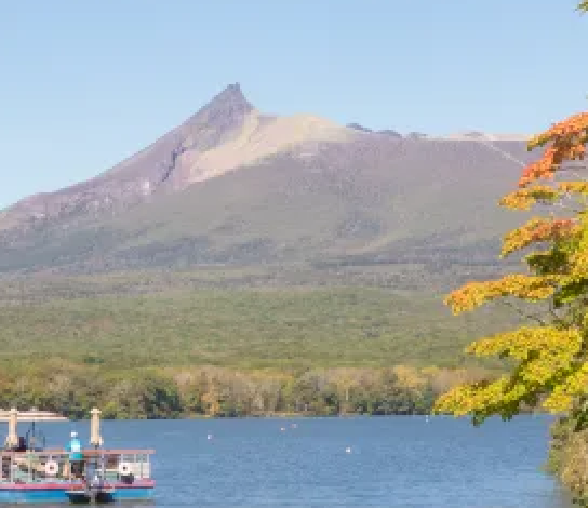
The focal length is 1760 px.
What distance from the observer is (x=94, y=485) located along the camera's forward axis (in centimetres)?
7382

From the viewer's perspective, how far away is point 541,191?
1482 inches

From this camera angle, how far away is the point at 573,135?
38.3 m

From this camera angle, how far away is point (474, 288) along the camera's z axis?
39.3 meters

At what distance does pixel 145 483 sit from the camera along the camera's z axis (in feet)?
250

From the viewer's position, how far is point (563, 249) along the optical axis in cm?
3658

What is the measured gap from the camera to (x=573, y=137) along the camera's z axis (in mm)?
38465

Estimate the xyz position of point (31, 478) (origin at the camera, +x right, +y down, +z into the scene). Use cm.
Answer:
(-1130, 966, 7588)

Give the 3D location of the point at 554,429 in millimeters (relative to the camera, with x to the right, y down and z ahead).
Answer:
(10859, 7289, 74077)

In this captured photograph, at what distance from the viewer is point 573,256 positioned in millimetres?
34203

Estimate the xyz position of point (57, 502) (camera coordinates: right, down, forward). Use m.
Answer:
(-10.17, 10.66, 75.82)

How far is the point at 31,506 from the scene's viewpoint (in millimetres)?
74172
